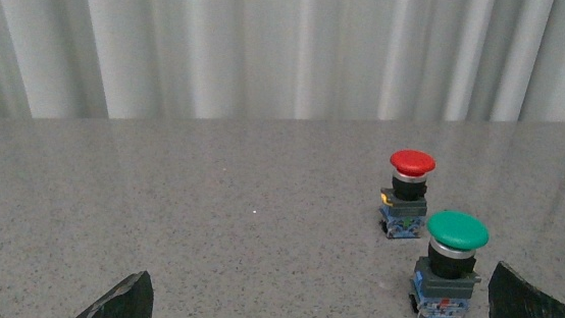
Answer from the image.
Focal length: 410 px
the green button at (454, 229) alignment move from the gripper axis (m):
0.101 to the right / 0.078 down
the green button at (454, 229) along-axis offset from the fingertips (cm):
12.9
